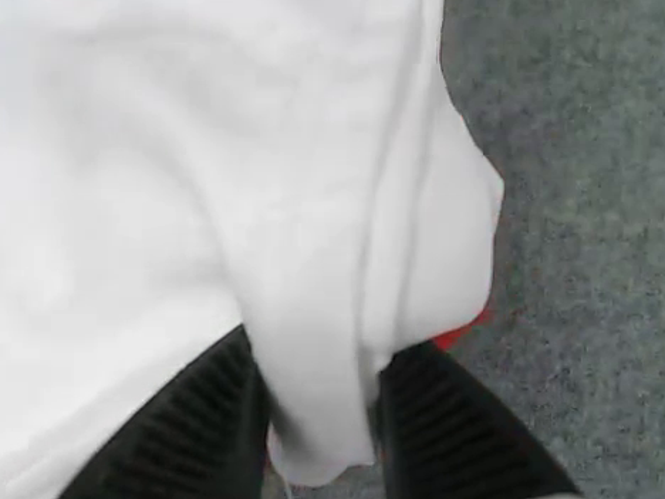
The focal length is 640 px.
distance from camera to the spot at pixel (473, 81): 10.4 inches
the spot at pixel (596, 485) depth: 11.0 inches
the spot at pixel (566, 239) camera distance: 10.9 inches
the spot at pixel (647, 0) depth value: 11.2 inches
